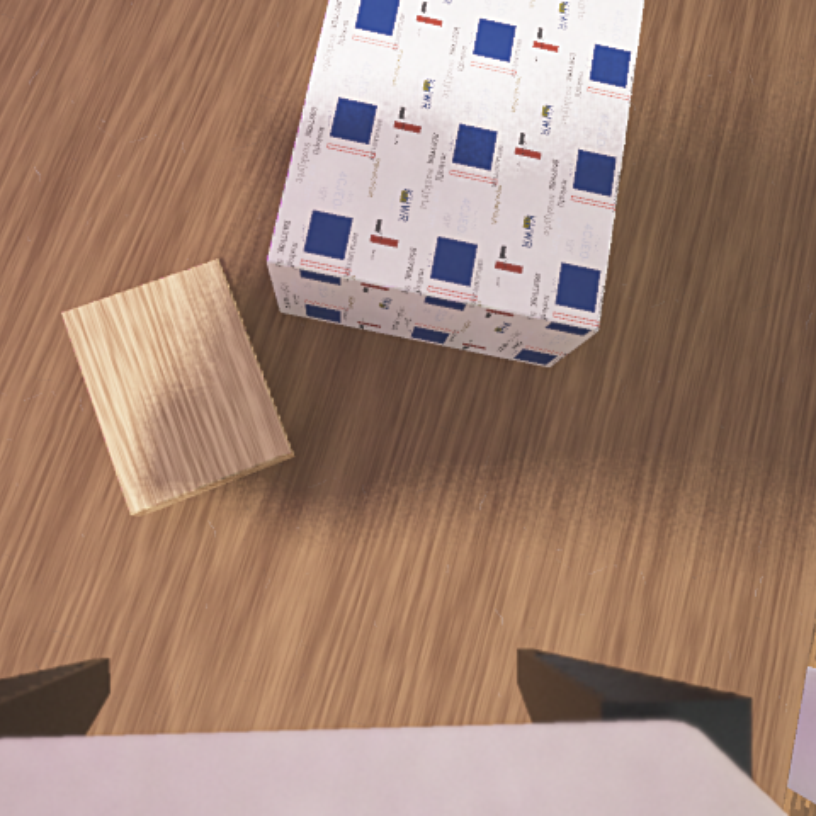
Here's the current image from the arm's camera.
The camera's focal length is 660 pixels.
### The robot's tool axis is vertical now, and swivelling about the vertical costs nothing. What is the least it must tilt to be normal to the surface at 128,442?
~0°

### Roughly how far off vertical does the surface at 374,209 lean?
~90°

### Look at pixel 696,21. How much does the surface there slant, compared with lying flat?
~0°

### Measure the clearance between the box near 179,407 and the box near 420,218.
~2.0 centimeters

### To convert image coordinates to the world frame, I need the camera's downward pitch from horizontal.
~79°

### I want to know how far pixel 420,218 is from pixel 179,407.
~14.5 centimeters

